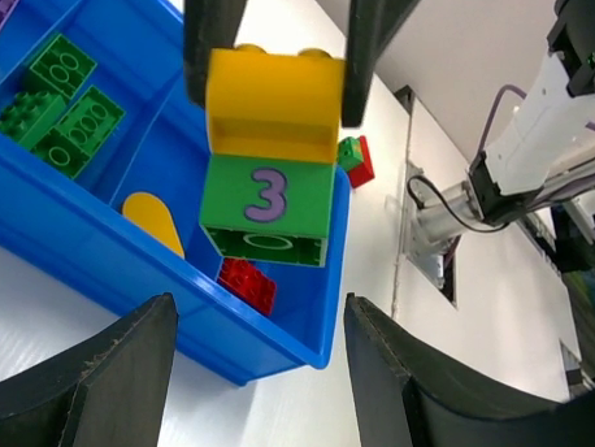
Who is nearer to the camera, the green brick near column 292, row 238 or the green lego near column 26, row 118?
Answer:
The nearer to the camera, of the green brick near column 292, row 238 and the green lego near column 26, row 118, is the green brick.
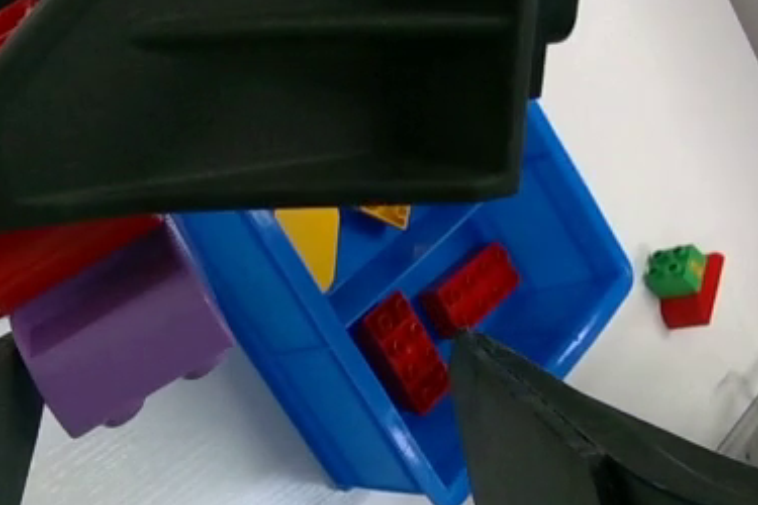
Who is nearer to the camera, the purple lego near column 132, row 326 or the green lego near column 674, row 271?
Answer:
The nearer to the camera, of the purple lego near column 132, row 326 and the green lego near column 674, row 271, is the purple lego.
